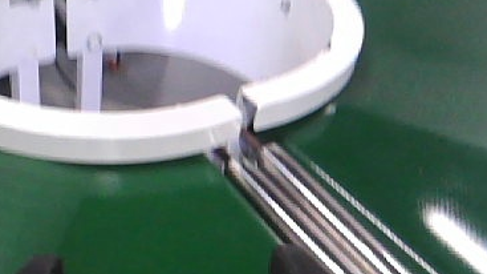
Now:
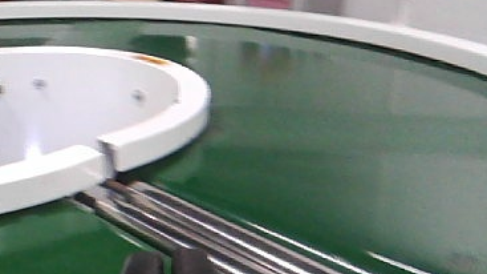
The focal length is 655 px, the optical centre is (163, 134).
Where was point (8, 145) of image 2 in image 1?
[145, 23]
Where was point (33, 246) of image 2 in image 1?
[166, 209]
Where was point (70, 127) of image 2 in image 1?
[209, 18]
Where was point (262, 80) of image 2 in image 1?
[424, 10]
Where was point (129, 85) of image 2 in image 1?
out of view
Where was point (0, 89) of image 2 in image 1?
out of view
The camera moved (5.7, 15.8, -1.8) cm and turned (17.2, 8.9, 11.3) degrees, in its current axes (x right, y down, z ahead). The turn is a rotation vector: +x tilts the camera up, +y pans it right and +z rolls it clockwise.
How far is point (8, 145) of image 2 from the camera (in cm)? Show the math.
Match in image 1: (145, 23)
Lens distortion: small
With the camera's turn undone = (145, 23) rotated by (-17.2, -8.9, -11.3) degrees = (40, 236)
Parallax in y = 236 - 145 = 91 px
Pixels from centre = 236 - 134 = 102 px
Depth = (focal length × move down - pixels from centre × move ahead) / parallax = (655 × 15.8 - 102 × (-1.8)) / 91 = (10349 - (-183.6)) / 91 = 10532.6 / 91 = 115.7 cm
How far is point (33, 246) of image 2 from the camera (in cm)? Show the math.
Match in image 1: (166, 209)
Lens distortion: small
With the camera's turn undone = (166, 209) rotated by (-17.2, -8.9, -11.3) degrees = (96, 431)
Parallax in y = 431 - 246 = 185 px
Pixels from centre = 431 - 134 = 297 px
Depth = (focal length × move down - pixels from centre × move ahead) / parallax = (655 × 15.8 - 297 × (-1.8)) / 185 = (10349 - (-534.6)) / 185 = 10883.6 / 185 = 58.8 cm
